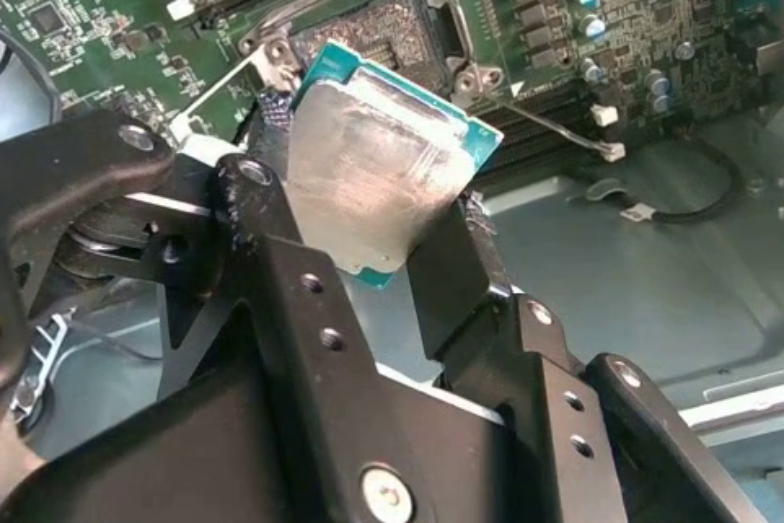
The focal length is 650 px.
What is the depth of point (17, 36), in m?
0.279
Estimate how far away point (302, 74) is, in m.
0.285
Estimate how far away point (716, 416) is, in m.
0.195
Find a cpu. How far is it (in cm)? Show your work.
Pixel: (372, 165)
Endpoints: (290, 125), (440, 211)
Span in the image = √((440 − 290)² + (211 − 125)²) = 173 px
Physical span ≈ 4.0 cm
Distance = focal length × physical span ÷ span in the image = 650 × 4.0 ÷ 173 = 15.0 cm
